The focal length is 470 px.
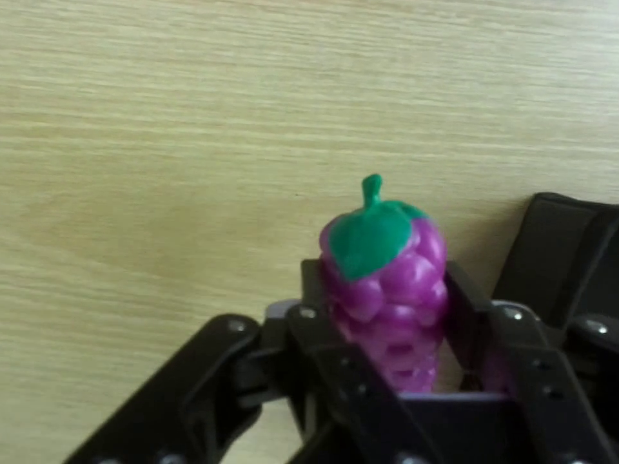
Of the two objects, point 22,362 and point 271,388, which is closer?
point 271,388

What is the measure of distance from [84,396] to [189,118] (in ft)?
0.577

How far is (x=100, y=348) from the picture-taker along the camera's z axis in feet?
0.889

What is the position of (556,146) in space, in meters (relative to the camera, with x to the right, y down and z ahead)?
(0.126, -0.044, 0.246)

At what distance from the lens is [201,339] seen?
0.366 feet

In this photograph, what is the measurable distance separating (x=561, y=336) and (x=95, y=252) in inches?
8.90

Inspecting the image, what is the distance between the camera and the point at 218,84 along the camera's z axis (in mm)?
236

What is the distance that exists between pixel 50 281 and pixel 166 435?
214mm

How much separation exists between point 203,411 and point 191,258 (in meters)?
0.172

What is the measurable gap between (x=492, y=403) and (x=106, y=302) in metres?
0.226

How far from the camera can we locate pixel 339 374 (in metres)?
0.093

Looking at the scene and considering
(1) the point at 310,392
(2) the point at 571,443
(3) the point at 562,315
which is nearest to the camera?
(2) the point at 571,443

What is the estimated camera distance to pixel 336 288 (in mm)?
147

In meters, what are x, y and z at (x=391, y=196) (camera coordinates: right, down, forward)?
(0.043, -0.019, 0.252)

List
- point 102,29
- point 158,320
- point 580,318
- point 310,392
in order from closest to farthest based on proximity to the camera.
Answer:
point 310,392
point 580,318
point 102,29
point 158,320

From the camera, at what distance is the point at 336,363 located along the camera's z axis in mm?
97

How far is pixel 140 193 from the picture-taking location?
0.249 m

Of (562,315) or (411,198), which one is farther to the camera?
(411,198)

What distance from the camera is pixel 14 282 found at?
0.853 ft

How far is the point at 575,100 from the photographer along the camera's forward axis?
240 millimetres

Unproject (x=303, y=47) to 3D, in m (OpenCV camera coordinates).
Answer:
(-0.003, -0.091, 0.233)

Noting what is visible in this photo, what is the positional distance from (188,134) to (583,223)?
0.186 meters
